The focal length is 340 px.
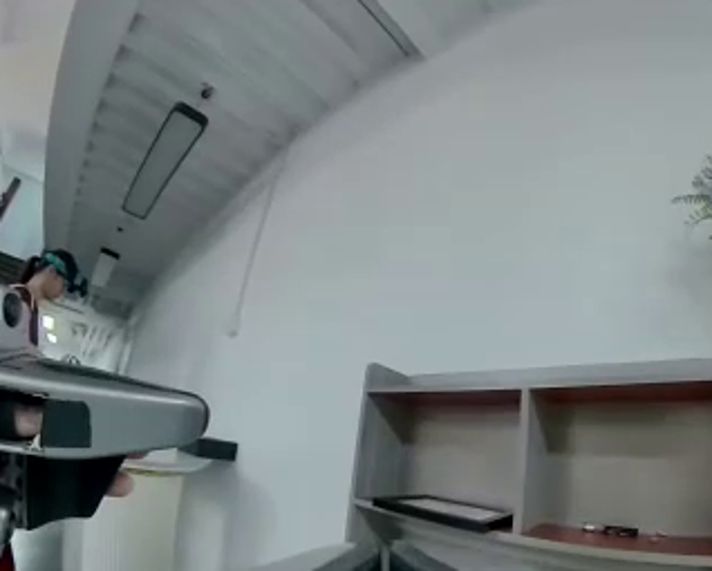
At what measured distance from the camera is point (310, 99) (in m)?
2.111

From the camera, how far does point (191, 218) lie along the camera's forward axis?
3054 mm

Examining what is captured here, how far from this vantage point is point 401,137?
1321mm

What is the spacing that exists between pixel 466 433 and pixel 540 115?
0.897 metres

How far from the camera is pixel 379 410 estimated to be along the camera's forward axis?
0.655m

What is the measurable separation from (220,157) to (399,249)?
208.4 cm

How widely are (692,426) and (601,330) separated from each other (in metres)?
0.230

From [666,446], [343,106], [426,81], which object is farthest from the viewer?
[343,106]

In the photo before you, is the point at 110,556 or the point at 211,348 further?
the point at 211,348

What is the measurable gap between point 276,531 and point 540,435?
0.817m

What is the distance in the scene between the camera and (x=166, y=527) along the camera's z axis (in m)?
0.830

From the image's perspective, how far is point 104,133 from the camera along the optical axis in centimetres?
230.8

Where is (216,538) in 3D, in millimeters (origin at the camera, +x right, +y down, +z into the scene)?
(-558, 921, 1000)

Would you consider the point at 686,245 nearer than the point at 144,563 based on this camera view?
Yes

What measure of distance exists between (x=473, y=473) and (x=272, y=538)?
0.685m

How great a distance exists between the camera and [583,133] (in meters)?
0.758

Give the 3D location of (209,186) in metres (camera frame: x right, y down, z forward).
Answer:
(-1.198, -0.842, 2.753)

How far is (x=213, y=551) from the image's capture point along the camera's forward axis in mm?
972

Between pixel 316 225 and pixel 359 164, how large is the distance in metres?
0.310

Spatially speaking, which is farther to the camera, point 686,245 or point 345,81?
point 345,81

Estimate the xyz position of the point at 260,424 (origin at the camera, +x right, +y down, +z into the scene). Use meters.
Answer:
(-0.344, 0.475, 1.100)

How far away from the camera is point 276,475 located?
3.034ft

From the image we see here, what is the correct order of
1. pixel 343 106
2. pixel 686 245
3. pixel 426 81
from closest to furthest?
1. pixel 686 245
2. pixel 426 81
3. pixel 343 106
